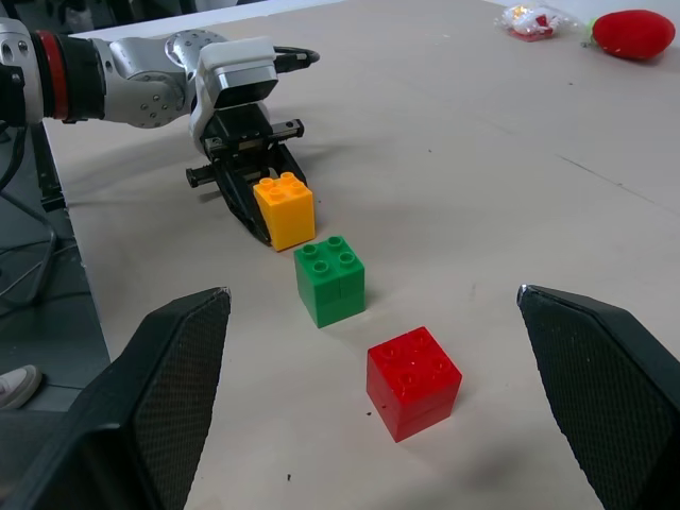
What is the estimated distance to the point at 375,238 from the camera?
295 mm

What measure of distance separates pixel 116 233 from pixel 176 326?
0.908ft

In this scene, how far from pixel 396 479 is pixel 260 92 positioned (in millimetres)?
238

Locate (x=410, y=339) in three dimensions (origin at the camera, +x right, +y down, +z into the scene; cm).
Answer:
(3.3, 3.8, 18.9)

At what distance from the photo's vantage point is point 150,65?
0.300 m

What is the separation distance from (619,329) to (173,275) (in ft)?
0.842

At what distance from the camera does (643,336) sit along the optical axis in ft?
0.230

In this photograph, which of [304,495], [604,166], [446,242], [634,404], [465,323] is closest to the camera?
[634,404]

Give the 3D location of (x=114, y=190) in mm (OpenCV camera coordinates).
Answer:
(-187, -53, 351)

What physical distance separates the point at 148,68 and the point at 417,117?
0.840ft

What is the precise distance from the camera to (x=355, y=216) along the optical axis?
0.314 meters

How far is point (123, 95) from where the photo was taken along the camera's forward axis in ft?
0.982

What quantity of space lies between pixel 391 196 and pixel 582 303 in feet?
0.845

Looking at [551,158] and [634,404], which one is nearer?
[634,404]

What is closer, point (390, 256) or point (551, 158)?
point (390, 256)

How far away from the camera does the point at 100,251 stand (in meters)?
0.297

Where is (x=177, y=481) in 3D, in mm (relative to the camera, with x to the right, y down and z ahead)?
(-25, 36, 67)

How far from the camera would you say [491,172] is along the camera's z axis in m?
0.352

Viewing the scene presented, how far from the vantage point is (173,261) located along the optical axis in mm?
286

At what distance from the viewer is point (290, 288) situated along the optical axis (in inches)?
10.39

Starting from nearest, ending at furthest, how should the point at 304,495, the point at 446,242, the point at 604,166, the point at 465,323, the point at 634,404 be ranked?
the point at 634,404
the point at 304,495
the point at 465,323
the point at 446,242
the point at 604,166

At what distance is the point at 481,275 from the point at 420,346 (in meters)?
0.099

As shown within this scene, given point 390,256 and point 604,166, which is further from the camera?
point 604,166
